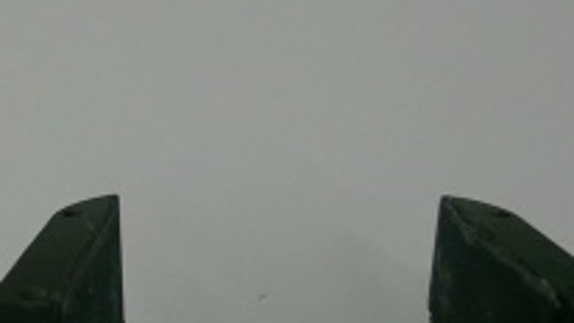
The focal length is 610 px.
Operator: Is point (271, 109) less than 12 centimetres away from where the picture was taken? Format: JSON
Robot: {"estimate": false}
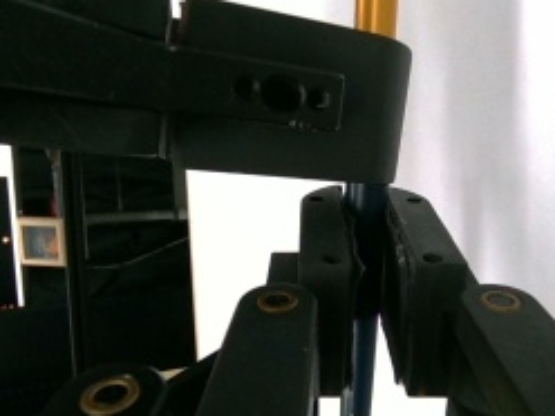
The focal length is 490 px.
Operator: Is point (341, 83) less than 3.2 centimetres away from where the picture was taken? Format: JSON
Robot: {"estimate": false}
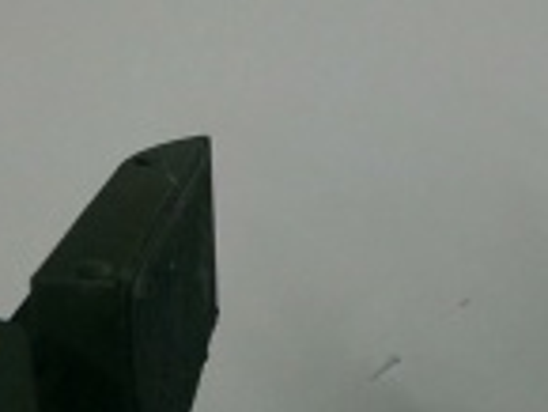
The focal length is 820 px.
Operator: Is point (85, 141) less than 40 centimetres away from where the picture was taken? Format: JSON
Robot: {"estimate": true}
